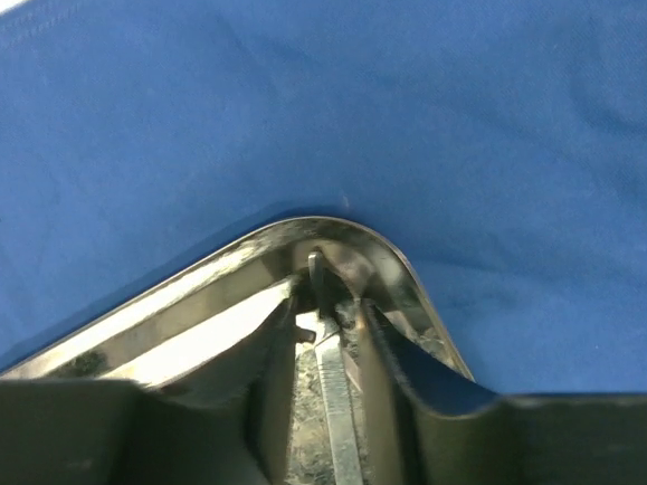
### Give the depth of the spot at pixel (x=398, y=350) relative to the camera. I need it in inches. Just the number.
3.8

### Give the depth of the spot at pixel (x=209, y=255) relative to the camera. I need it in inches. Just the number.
5.8

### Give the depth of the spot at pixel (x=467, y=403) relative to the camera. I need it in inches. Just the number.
1.6

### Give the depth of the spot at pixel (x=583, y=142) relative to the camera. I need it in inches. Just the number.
5.1

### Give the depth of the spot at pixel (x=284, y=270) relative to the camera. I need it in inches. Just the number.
5.8

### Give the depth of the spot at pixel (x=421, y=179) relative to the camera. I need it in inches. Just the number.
5.3

